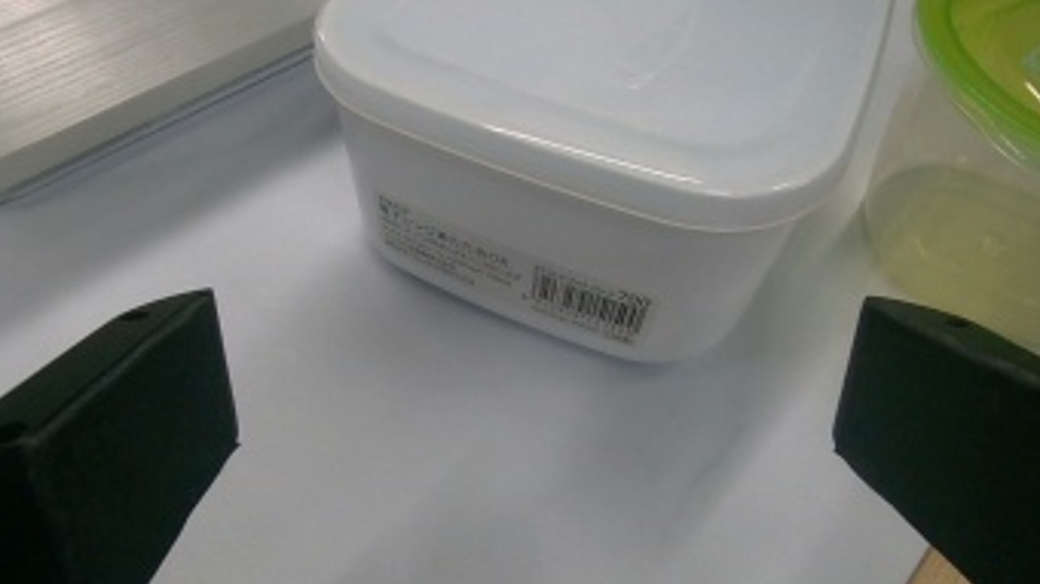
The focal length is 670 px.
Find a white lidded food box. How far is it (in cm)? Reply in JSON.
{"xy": [607, 108], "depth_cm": 12.6}
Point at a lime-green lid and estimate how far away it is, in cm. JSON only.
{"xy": [1020, 74], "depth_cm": 14.7}
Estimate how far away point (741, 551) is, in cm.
14.3
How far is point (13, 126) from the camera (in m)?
0.193
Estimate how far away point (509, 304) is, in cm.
16.4
